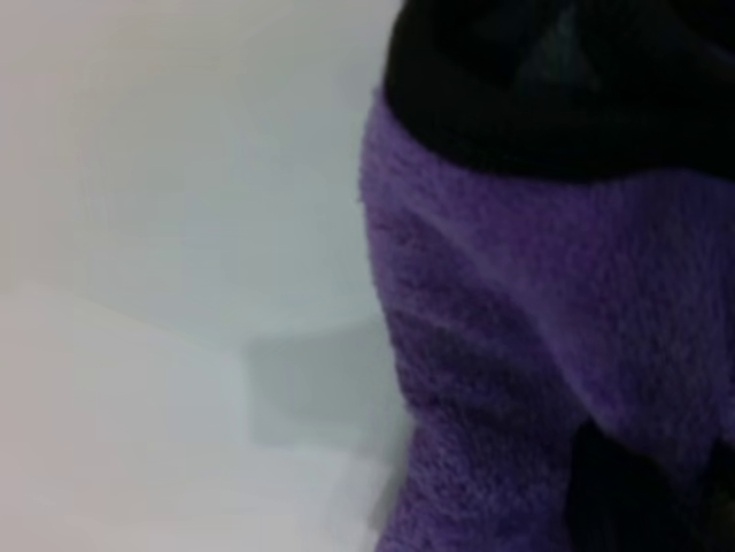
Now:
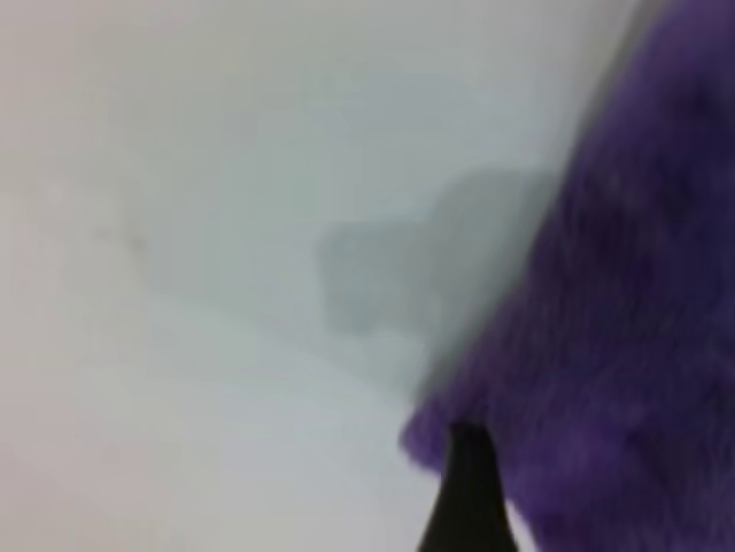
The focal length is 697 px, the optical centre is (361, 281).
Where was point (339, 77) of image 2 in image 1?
out of view
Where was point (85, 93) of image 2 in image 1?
out of view
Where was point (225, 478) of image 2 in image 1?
out of view
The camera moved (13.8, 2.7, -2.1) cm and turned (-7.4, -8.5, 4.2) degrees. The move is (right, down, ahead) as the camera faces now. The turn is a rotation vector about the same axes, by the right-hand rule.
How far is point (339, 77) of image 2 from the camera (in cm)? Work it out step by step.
Same point in image 1: out of view, so can't triangulate
Depth by eye ≈ 11.0 cm
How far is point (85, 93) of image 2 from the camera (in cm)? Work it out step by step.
Same point in image 1: out of view, so can't triangulate
Depth by eye ≈ 11.8 cm
